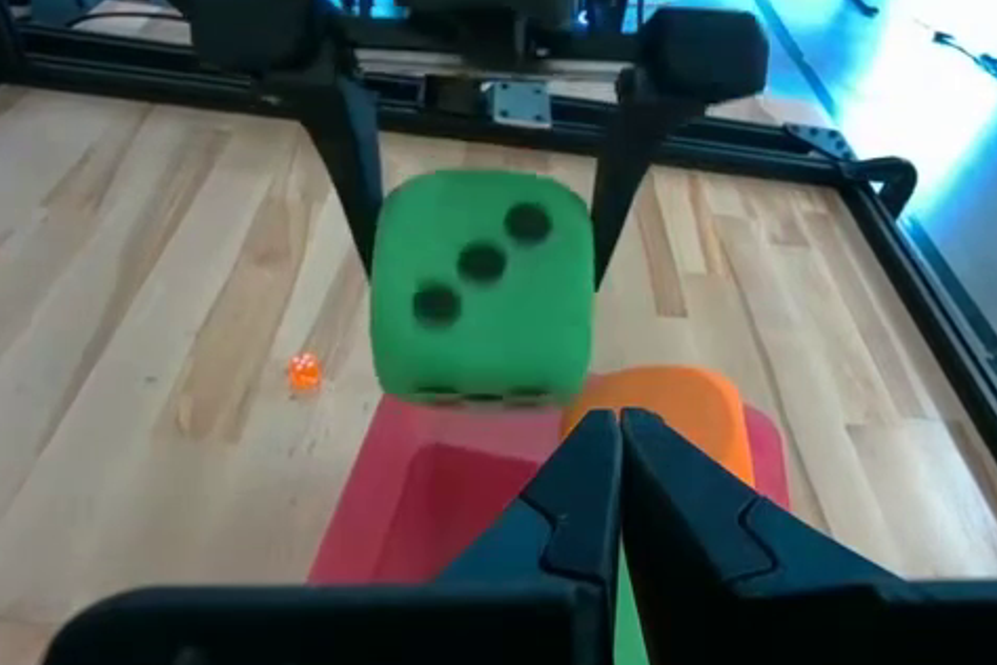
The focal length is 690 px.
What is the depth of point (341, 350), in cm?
40.5
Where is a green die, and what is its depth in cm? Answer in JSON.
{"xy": [482, 240], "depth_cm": 23.5}
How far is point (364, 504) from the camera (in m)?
0.337
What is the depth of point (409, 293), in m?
0.230
